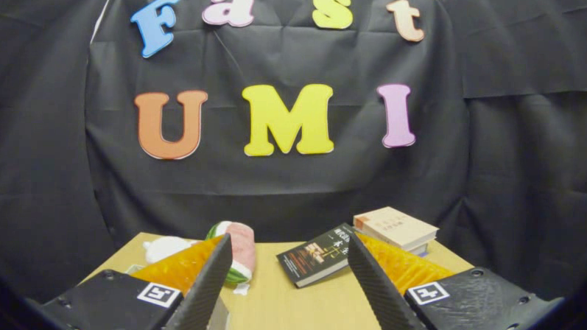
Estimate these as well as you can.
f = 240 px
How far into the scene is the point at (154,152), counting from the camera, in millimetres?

The depth is 875 mm.

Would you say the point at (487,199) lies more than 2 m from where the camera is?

Nope.

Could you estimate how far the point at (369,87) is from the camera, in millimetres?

The camera is 902 mm from the point at (369,87).

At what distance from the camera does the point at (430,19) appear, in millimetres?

Looks like 869 mm.

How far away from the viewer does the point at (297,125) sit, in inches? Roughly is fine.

The point at (297,125) sits about 35 in away.

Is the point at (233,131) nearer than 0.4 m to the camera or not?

Nope.

